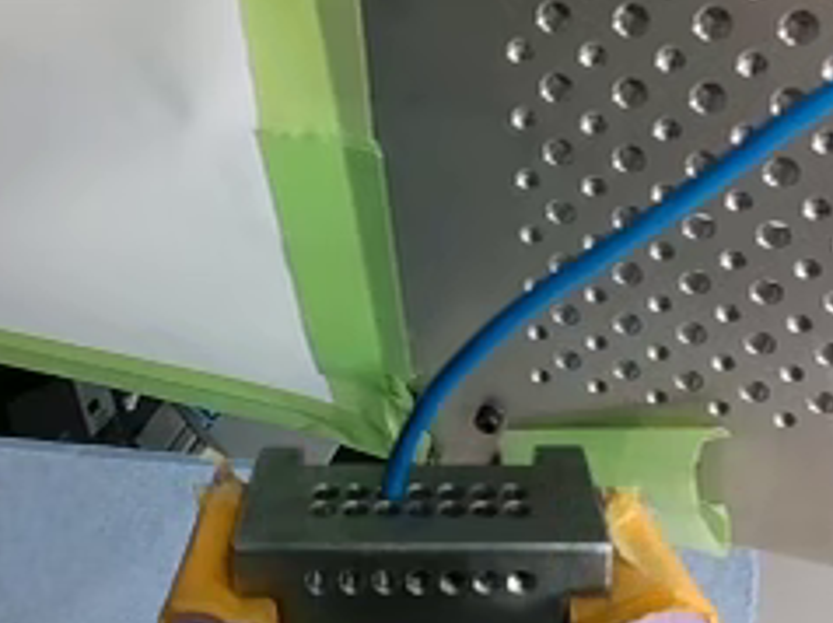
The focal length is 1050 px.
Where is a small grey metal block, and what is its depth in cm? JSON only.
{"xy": [463, 561], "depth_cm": 11.5}
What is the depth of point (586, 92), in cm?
28.5
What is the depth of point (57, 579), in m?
0.51
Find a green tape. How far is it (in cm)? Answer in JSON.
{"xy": [638, 460], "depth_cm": 35.7}
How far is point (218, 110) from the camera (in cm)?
34.1
